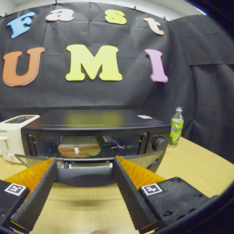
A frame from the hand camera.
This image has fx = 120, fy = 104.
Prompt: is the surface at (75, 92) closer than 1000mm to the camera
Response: Yes.

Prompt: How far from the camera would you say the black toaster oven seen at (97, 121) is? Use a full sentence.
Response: From the viewpoint of this photo, the black toaster oven seen at (97, 121) is 27.1cm away.

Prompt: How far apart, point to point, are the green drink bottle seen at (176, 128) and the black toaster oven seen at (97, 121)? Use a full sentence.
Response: In the real scene, the green drink bottle seen at (176, 128) and the black toaster oven seen at (97, 121) are separated by 37.7cm, point to point.

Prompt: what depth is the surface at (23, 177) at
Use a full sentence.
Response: The surface at (23, 177) sits 7.0cm from the camera.

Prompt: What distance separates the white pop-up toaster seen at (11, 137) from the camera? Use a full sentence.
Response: Looking through the camera, the white pop-up toaster seen at (11, 137) is about 24.8cm away.

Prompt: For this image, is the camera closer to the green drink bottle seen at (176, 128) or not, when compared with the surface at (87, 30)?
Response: Yes.

